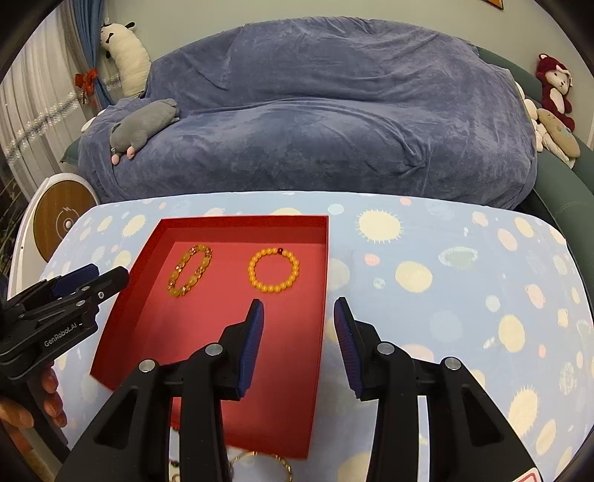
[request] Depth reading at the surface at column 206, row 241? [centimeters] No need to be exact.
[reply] 32 centimetres.
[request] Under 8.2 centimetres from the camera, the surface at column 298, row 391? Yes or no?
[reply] No.
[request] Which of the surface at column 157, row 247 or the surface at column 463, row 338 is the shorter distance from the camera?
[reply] The surface at column 463, row 338.
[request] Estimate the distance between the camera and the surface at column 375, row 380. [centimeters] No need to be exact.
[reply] 7 centimetres.
